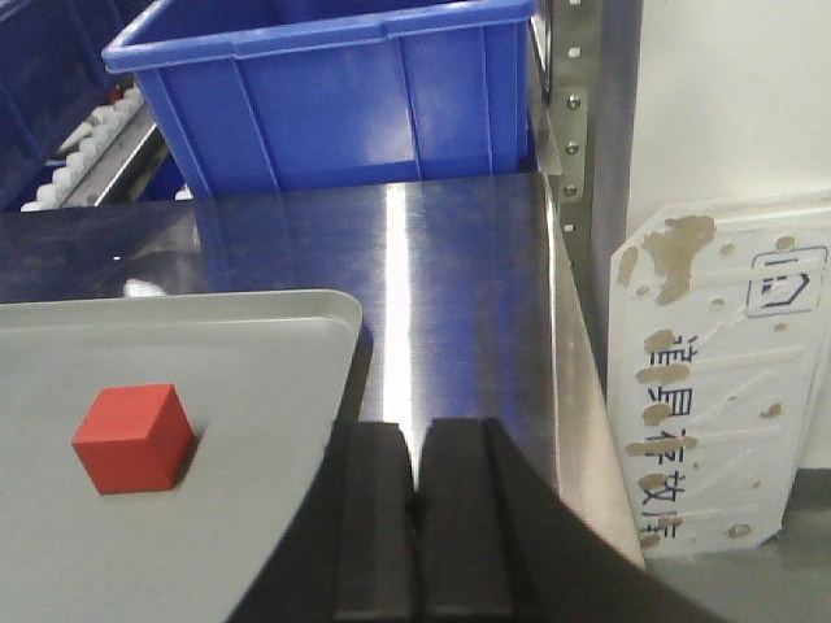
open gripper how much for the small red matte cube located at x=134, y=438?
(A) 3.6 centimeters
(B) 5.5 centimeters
B
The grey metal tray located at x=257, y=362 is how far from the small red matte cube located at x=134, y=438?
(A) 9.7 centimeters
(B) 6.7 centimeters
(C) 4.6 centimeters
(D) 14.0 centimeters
A
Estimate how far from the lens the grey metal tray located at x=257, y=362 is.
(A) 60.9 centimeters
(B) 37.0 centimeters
B
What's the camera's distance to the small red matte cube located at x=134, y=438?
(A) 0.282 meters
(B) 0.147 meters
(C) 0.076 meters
A
